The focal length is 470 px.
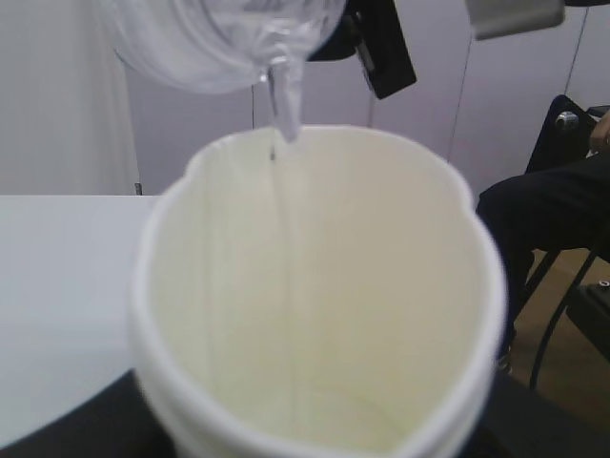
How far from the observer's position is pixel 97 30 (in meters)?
1.11

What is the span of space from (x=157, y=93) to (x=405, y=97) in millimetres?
741

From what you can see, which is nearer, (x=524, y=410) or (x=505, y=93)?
(x=524, y=410)

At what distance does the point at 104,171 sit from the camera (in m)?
1.18

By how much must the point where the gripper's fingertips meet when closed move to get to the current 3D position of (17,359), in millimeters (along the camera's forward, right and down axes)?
(149, -166, 51)

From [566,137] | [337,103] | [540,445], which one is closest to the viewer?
[540,445]

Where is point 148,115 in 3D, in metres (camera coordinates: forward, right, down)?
(1.326, -0.441, -0.274)

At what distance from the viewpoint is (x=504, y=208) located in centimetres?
103.0

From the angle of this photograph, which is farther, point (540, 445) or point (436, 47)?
point (436, 47)

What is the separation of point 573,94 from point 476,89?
35.8 cm

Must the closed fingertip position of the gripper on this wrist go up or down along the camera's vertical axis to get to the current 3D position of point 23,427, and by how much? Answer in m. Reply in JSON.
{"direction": "down", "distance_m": 0.072}

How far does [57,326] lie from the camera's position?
295mm

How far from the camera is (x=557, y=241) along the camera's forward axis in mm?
1041

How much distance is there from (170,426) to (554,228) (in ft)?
3.58

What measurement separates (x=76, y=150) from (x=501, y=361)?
1162 mm

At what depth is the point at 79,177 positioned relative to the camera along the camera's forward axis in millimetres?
1063

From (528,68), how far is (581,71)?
0.20 meters

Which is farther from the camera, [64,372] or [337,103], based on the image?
[337,103]

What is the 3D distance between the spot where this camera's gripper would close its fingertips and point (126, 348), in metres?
0.20

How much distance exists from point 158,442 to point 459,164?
1.67 metres

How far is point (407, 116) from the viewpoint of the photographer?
1500mm

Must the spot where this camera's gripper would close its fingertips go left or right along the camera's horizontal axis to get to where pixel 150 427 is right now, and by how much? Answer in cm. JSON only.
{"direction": "left", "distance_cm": 2.4}

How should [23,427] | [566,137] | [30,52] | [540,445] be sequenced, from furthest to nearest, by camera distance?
1. [566,137]
2. [30,52]
3. [23,427]
4. [540,445]

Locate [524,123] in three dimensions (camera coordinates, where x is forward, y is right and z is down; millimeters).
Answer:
(1593, 740, -303)

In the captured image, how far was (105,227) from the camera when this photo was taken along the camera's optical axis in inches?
16.27

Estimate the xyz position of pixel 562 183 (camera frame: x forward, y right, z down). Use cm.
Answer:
(99.1, 54.0, -6.2)

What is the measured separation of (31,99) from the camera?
87.3cm
